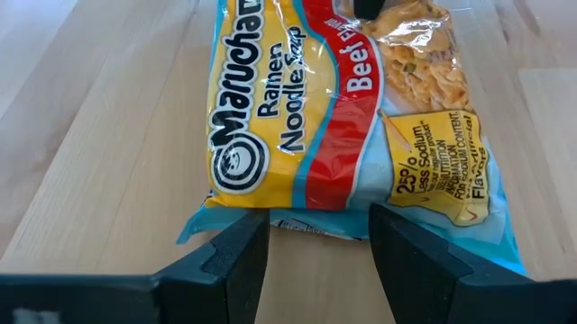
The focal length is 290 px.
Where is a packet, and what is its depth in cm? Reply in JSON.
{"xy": [345, 133], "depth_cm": 10.1}
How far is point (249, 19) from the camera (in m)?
0.126
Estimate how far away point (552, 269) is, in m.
0.108
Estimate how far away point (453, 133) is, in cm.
9.9
